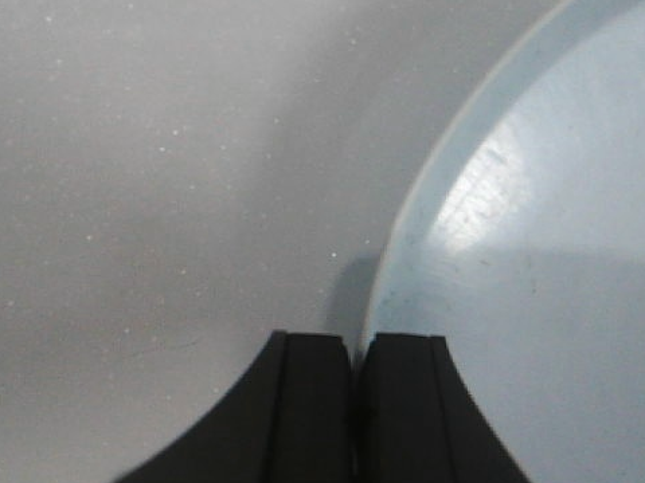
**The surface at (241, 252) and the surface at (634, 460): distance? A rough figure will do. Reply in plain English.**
The direct distance between the surface at (241, 252) and the surface at (634, 460) works out to 11 centimetres.

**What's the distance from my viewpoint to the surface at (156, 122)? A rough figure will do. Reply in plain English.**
The depth of the surface at (156, 122) is 14 centimetres.

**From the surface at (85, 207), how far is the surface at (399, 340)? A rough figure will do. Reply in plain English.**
The surface at (399, 340) lies at a distance from the surface at (85, 207) of about 7 centimetres.

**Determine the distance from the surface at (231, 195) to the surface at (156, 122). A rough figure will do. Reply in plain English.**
The distance from the surface at (231, 195) to the surface at (156, 122) is 2 centimetres.

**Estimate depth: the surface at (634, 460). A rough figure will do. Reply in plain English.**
Along the camera's viewing axis, the surface at (634, 460) is 16 centimetres out.

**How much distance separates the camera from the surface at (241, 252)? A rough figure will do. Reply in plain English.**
The range from the camera to the surface at (241, 252) is 14 centimetres.

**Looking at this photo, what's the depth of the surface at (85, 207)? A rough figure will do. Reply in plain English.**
In camera coordinates, the surface at (85, 207) has a depth of 14 centimetres.

